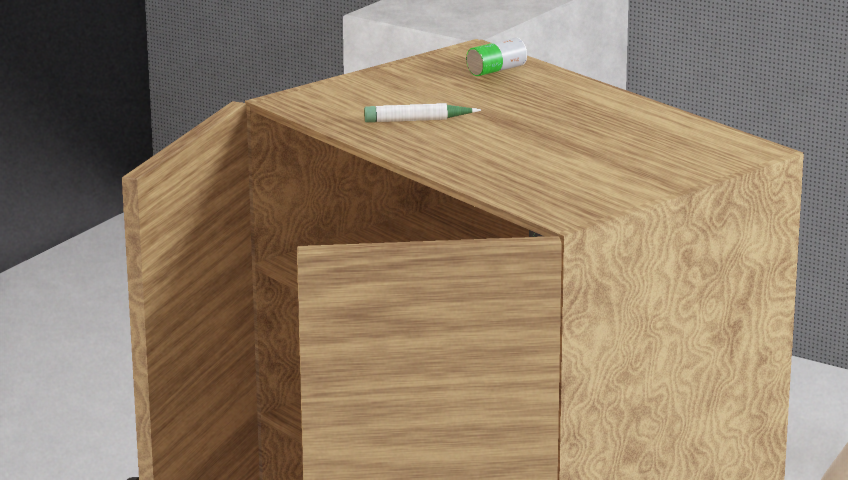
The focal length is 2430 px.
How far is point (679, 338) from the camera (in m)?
1.952
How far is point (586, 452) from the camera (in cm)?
191.9
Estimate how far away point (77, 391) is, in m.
5.089
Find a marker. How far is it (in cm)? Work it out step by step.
Pixel: (414, 112)
Opposite edges: (364, 114), (480, 110)
Size in the image = √((480 − 364)² + (114 − 110)²) = 116 px
Actual size ≈ 9.9 cm
Depth = focal length × actual size / size in the image = 2430 × 9.9 / 116 = 207.4 cm
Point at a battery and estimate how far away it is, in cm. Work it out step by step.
Pixel: (496, 56)
Opposite edges: (467, 63), (525, 50)
Size in the image = √((525 − 467)² + (63 − 50)²) = 59 px
Actual size ≈ 5.5 cm
Depth = focal length × actual size / size in the image = 2430 × 5.5 / 59 = 226.5 cm
